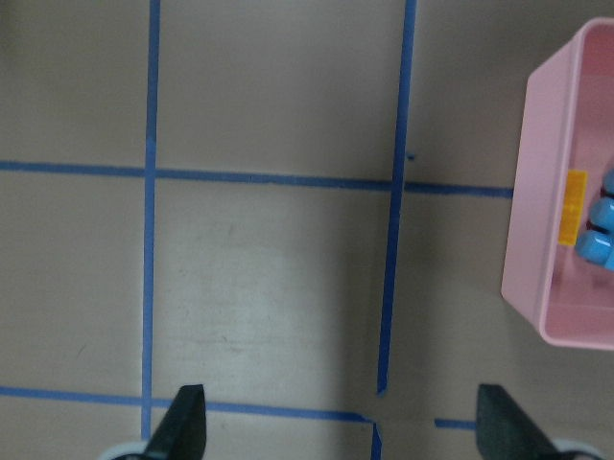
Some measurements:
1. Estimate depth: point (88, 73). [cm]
43.1 cm
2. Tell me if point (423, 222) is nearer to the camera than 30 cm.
No
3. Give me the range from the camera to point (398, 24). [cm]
41.4 cm
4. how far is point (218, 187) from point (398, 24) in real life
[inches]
9.0 in
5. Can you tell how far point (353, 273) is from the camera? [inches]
17.2 in
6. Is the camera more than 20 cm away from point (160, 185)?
Yes
